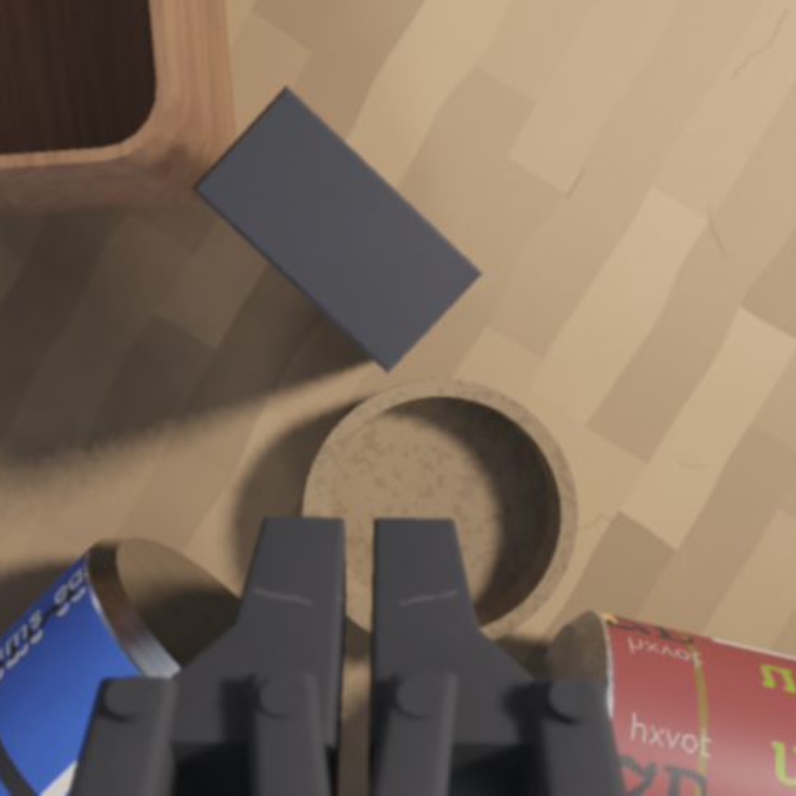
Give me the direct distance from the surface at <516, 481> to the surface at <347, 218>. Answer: 100 mm
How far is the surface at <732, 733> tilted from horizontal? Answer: 44 deg
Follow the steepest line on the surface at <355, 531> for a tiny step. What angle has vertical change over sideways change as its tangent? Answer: 0 deg
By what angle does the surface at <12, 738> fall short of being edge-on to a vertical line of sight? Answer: 59 deg
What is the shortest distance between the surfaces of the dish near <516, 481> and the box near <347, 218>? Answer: 6 mm
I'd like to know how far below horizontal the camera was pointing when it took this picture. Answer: 85 deg
